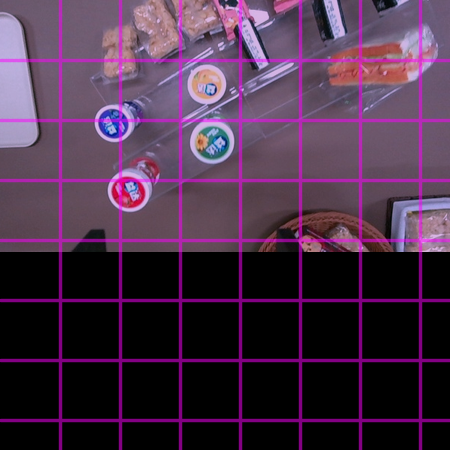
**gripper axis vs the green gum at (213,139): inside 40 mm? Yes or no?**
yes

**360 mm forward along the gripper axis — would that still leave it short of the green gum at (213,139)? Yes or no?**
no

